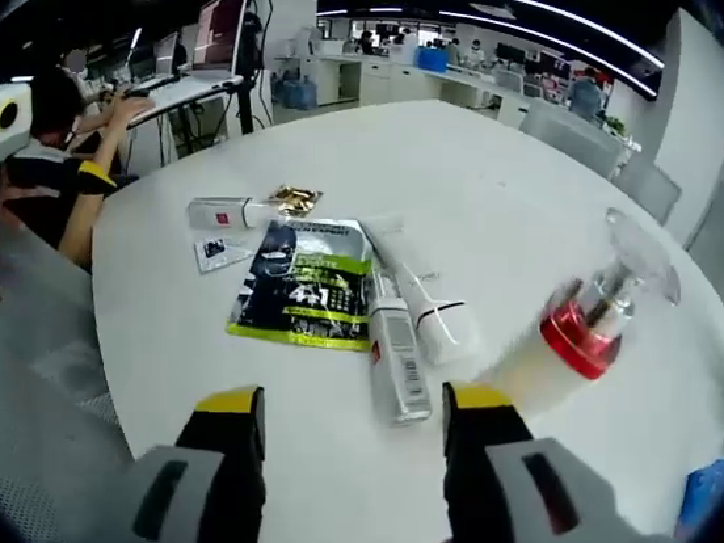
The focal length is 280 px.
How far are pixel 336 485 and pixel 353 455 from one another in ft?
0.081

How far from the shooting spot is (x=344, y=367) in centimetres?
19.7

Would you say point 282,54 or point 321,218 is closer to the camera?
point 321,218

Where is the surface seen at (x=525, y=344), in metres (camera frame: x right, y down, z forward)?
(0.067, 0.030, 0.096)

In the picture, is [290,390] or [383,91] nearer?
[290,390]

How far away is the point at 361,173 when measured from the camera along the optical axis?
1.329 feet

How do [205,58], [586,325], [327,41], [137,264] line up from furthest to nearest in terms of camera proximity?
1. [327,41]
2. [205,58]
3. [137,264]
4. [586,325]

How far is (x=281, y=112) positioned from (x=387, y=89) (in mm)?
1499

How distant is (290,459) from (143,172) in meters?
1.800

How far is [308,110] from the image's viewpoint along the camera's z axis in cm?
308.7

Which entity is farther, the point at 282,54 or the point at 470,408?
the point at 282,54

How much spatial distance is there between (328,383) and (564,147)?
1181 mm

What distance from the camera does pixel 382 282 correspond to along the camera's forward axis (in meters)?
0.229

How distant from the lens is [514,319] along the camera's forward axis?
0.236m

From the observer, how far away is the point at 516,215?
36.3 centimetres

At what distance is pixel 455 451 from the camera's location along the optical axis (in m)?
0.065

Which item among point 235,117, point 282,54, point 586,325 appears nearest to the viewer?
point 586,325

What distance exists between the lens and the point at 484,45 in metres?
3.399

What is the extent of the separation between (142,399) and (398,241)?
0.914 ft

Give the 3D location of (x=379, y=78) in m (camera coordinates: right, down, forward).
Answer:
(0.199, -1.986, 2.330)

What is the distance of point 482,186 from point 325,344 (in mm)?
364

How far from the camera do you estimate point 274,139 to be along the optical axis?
50.1 cm

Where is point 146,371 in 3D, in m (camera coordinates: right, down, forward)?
(-0.180, 0.086, 0.168)
